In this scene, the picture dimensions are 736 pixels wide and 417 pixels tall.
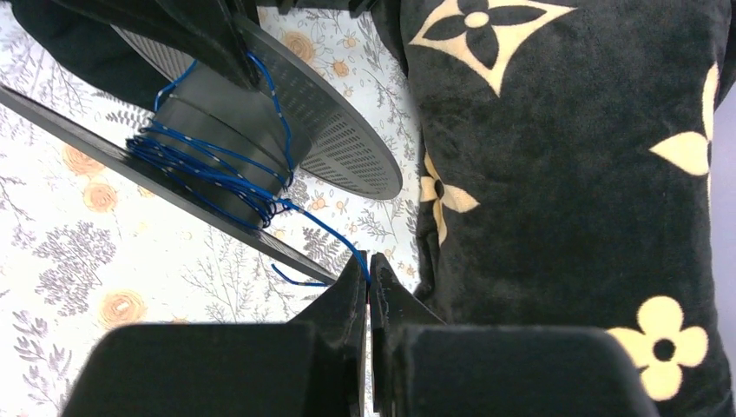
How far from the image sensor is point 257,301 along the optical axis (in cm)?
40.7

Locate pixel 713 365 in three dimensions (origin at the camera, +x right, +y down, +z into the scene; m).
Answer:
(0.340, 0.151, 0.370)

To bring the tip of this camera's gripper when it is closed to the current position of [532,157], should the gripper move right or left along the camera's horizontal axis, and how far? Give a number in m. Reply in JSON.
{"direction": "right", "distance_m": 0.156}

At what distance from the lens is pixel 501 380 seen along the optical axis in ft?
0.100

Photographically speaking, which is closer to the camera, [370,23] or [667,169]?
[667,169]

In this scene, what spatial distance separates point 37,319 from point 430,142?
417 millimetres

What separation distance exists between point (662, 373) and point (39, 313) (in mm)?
572

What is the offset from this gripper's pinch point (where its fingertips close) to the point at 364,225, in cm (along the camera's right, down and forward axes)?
(-0.7, -0.3, 31.6)

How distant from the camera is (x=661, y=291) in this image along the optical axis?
13.52 inches

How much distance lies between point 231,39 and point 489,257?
336 mm

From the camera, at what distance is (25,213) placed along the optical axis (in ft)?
1.053

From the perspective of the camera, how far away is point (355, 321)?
8.0 centimetres

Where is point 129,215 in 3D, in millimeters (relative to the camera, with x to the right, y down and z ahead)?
(-231, 2, 355)

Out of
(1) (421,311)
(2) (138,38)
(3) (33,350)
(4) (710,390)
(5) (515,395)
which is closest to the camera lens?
(5) (515,395)

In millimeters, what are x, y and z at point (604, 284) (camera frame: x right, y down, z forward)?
(217, 67, 347)

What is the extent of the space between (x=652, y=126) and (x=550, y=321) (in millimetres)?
205

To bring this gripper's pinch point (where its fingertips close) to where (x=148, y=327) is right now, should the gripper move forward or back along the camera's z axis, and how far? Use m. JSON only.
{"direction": "back", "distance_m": 0.116}

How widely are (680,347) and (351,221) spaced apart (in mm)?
355

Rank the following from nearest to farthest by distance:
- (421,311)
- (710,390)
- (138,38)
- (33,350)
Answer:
(421,311), (138,38), (33,350), (710,390)

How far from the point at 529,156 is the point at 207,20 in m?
0.319

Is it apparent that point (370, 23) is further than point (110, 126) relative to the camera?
Yes

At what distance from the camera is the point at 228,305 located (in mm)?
394

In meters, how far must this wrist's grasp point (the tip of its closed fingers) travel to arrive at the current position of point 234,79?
0.097

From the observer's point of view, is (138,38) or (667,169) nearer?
(138,38)

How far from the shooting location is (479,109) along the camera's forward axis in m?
0.384

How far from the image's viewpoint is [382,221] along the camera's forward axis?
47.6cm

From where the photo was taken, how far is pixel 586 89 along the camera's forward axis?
345 millimetres
